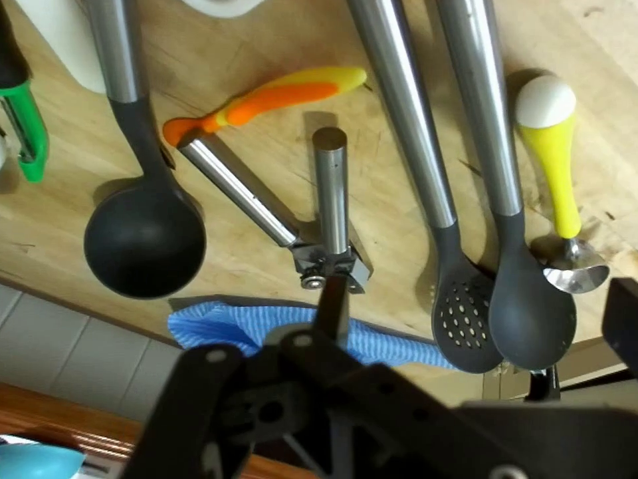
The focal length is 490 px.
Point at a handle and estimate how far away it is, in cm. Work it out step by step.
Location: (410, 105)
Opposite edges: (388, 117), (427, 102)
Size in pixels = √((427 − 388)² + (117 − 102)²) = 42 px
True size ≈ 2.0 cm
Depth = focal length × true size / size in pixels = 490 × 2.0 / 42 = 23.3 cm
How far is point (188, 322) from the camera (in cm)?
53.3
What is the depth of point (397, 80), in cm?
22.2
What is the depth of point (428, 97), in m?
0.238
